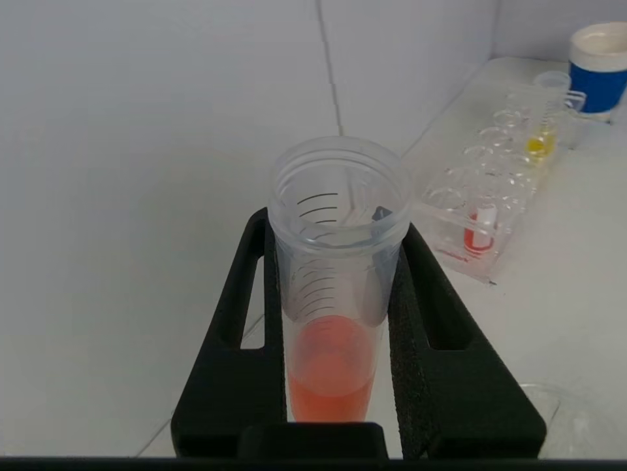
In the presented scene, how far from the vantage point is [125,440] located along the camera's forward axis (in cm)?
37.4

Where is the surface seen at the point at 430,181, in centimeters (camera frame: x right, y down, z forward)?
(15.0, -7.0, 55.2)

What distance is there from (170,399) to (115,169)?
24.5cm

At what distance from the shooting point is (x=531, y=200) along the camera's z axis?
19.75 inches

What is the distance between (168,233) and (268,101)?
0.140m

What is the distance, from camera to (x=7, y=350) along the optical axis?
0.256m

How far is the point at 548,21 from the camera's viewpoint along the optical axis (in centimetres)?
67.6

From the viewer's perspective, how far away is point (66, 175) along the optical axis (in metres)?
0.249

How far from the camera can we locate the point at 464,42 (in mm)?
623

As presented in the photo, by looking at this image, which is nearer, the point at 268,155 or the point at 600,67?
the point at 268,155

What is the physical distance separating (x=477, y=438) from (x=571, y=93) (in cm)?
59.8

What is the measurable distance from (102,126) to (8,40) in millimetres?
65

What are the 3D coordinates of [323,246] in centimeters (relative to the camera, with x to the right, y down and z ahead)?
(0.2, 0.3, 9.7)

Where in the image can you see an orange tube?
[336, 275]

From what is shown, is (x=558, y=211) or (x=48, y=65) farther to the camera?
(x=558, y=211)

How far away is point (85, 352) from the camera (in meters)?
0.305

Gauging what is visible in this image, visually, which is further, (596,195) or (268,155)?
(596,195)

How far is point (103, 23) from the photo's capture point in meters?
0.234
